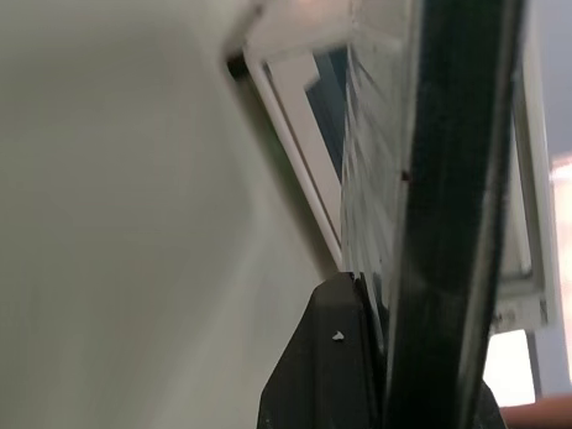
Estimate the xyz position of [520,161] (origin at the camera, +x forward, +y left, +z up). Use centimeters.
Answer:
(32.9, -16.2, 3.7)

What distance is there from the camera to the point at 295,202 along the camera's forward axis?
0.398 m

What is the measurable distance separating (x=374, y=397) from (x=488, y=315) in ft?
0.064

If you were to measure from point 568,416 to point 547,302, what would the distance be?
59.8 cm

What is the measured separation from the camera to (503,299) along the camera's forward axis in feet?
1.354

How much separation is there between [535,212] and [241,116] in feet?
0.727

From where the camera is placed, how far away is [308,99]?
0.334 m

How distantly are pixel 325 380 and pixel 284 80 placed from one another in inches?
11.12

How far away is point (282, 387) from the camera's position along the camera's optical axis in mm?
65

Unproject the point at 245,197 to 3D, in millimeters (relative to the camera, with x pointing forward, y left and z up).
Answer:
(311, 25, 11)

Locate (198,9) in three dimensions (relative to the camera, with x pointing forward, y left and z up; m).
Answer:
(0.310, 0.054, 0.126)

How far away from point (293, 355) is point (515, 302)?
0.400 meters

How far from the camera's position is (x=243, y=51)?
323 mm

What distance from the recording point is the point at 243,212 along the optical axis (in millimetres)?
305

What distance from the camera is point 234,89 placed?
0.332 meters

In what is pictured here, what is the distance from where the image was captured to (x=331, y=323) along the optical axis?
74 mm

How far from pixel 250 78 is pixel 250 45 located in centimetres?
2.5

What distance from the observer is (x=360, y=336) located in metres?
0.070
